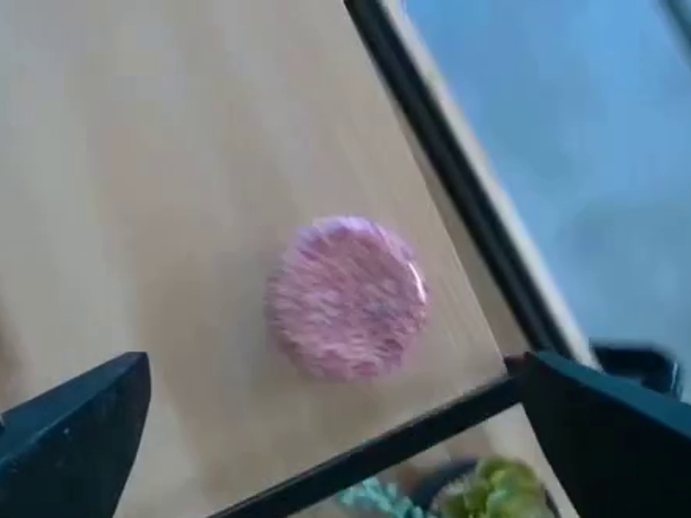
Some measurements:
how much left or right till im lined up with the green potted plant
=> Approximately 9.2 cm to the right.
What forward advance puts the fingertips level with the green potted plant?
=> Still 12.7 cm.
